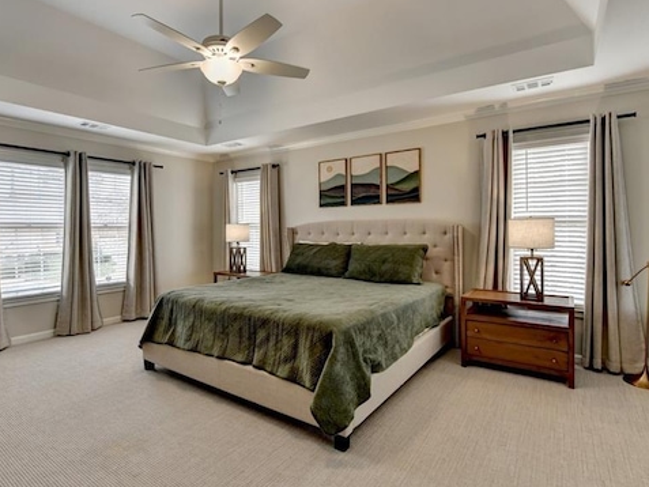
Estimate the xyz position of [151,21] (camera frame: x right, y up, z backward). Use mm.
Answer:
(-1013, 1303, -2167)

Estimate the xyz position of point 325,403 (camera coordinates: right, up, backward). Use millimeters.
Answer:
(4, -903, -2186)

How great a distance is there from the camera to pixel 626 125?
3402 millimetres

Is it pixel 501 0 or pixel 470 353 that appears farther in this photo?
pixel 470 353

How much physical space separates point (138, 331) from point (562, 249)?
4.87 metres

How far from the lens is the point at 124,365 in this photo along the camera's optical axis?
3.59 meters

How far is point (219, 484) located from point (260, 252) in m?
3.99

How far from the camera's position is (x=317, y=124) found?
4398 millimetres

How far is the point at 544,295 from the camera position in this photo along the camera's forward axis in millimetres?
3654

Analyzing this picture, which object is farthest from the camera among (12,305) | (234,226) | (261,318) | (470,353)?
(234,226)

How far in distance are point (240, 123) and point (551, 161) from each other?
3656 mm

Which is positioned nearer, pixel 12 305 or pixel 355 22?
pixel 355 22

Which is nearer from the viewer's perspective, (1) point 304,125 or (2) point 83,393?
(2) point 83,393

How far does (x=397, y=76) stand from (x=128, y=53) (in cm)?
296

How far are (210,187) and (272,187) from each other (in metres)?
1.51

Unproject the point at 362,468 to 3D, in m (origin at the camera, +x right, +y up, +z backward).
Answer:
(0.20, -1.20, -2.08)

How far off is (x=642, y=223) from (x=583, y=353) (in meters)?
1.24

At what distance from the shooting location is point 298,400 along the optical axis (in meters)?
2.40

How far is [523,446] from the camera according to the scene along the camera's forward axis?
228 centimetres

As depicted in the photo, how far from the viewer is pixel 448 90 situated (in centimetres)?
349

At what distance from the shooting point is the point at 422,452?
2.23 meters

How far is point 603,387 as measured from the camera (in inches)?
123

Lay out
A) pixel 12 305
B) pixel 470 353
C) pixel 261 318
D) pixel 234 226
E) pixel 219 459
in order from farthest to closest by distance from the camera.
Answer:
pixel 234 226, pixel 12 305, pixel 470 353, pixel 261 318, pixel 219 459
